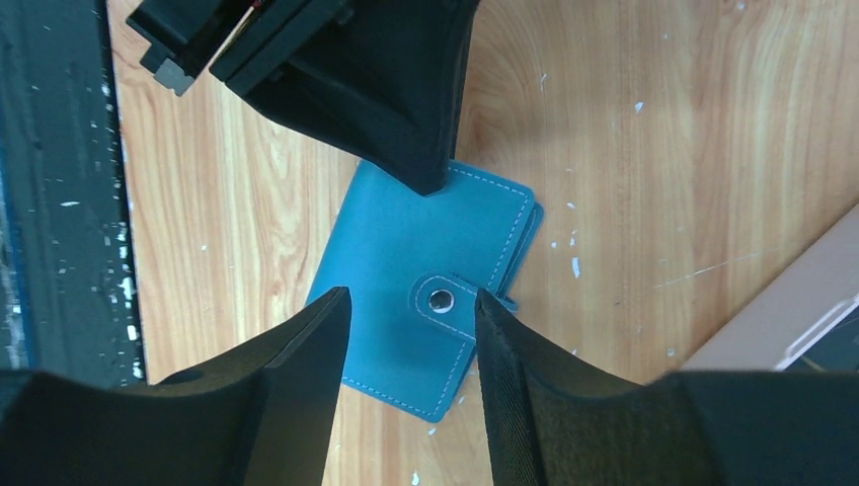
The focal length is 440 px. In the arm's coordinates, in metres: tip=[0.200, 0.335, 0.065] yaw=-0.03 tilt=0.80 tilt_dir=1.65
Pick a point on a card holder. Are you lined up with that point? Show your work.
Card holder: at (418, 248)
Spot straight below the gripper: (416, 286)
Offset right in the image ≈ 0.001 m
Offset up in the image ≈ 0.014 m
Image right, in the arm's axes = (cos(yaw), sin(yaw)) = (cos(-0.03), sin(-0.03)) = (1.000, -0.030)
Image up, in the arm's axes = (-sin(yaw), cos(yaw)) = (0.030, 1.000)
Move = offset right × image right + offset up × image up = 0.001 × (1.000, -0.030) + 0.014 × (0.030, 1.000) = (0.001, 0.014) m
New position = tip + move = (0.200, 0.335) + (0.001, 0.014) = (0.201, 0.349) m
Distance to move = √(0.001² + 0.014²) = 0.014 m
Lined up (within 0.02 m)? 0.014 < 0.02, so yes
